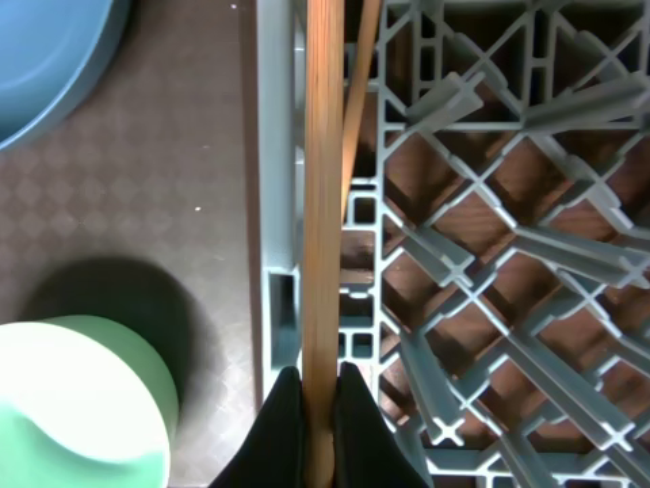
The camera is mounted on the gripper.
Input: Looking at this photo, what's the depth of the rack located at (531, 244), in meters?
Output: 0.197
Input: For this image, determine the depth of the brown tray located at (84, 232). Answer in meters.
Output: 0.229
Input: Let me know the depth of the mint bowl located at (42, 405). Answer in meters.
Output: 0.242
